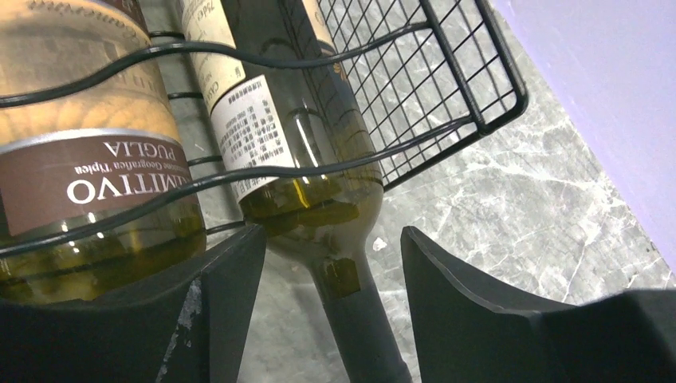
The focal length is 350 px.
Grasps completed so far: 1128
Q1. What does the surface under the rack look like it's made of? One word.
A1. Marble

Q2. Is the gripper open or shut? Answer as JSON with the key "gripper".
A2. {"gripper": "open"}

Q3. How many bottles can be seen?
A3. Two bottles

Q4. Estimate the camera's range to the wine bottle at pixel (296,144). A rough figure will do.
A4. Approximately 0.15 metres.

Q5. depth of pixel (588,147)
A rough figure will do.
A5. Its depth is about 0.36 metres.

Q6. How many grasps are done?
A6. 1128 grasps

